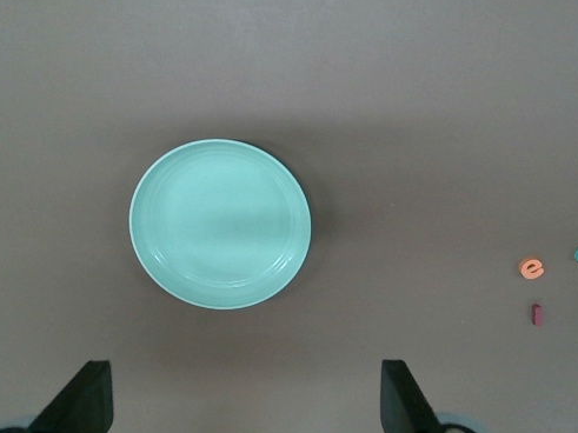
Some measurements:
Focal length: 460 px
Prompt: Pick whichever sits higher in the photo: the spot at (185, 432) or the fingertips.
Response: The fingertips.

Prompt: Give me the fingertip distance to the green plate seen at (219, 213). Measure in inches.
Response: About 13.9 in.

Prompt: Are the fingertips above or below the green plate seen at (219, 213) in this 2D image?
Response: Below.

